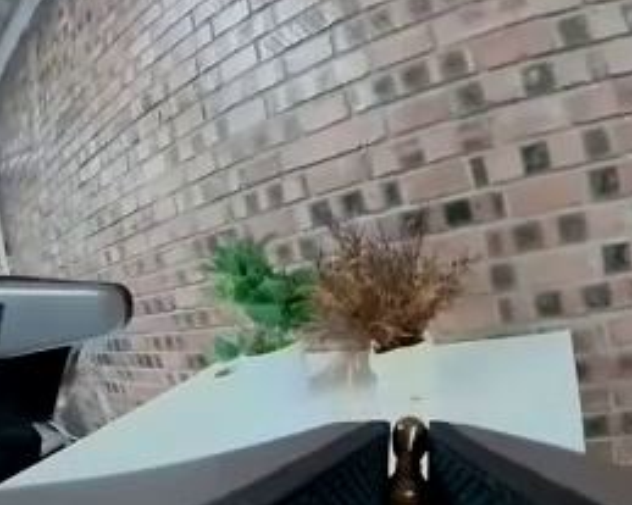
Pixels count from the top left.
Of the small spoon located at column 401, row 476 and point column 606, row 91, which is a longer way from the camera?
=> point column 606, row 91
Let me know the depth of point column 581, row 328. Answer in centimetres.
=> 47.8
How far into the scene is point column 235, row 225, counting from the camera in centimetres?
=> 85.1
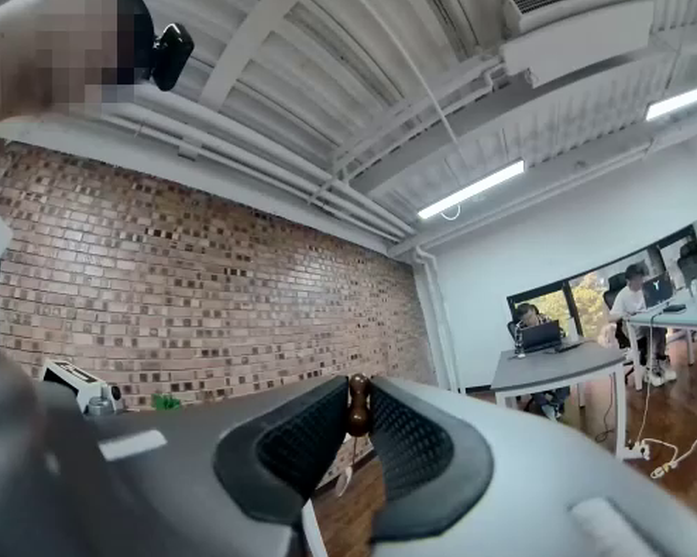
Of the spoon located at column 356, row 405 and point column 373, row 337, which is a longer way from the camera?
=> point column 373, row 337
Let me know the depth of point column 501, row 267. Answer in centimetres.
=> 263.8
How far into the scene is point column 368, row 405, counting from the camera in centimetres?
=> 10.2
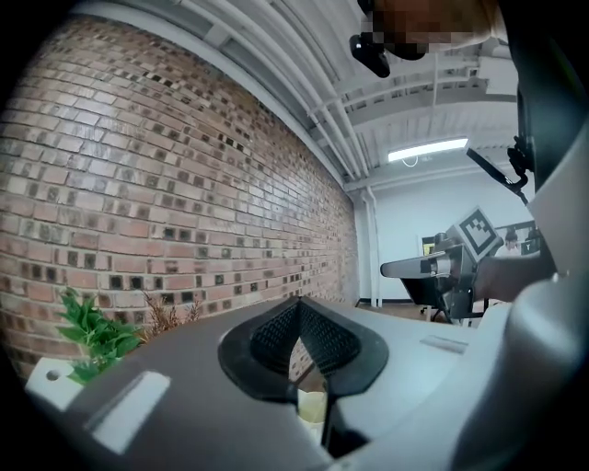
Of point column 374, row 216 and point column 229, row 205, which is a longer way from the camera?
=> point column 374, row 216
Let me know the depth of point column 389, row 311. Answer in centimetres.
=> 203.2
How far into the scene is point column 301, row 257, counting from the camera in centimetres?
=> 109.7
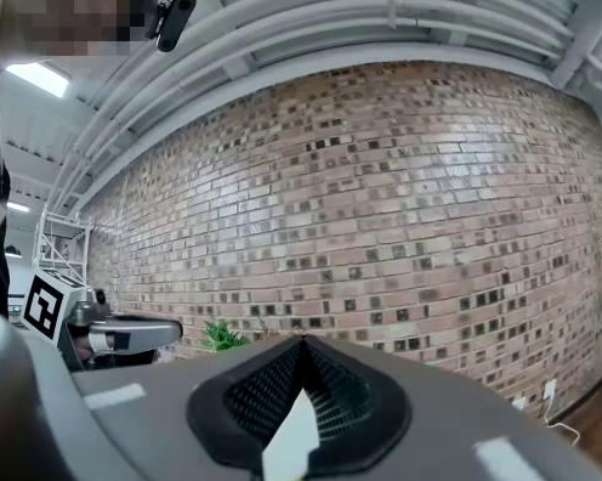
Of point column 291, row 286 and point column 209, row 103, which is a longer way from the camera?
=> point column 209, row 103
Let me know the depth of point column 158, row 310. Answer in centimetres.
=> 91.8
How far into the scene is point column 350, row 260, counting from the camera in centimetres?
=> 68.2
